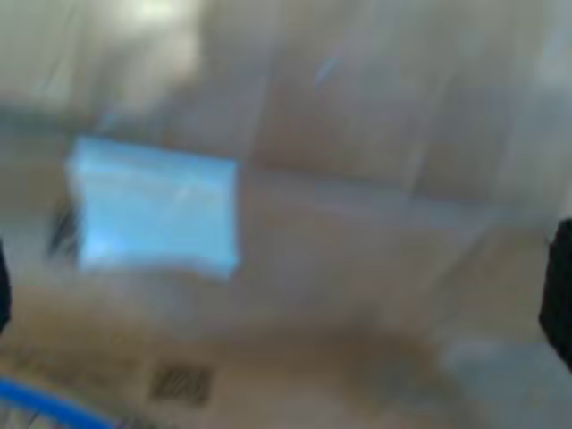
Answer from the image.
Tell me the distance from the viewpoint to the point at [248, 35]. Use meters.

~0.253 meters.

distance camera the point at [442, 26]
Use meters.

~0.260 meters.

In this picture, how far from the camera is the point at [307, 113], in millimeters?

~264 millimeters.

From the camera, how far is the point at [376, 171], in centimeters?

~27.4 centimeters.

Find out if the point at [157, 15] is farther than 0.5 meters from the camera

No.

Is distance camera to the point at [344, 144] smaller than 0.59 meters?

Yes.

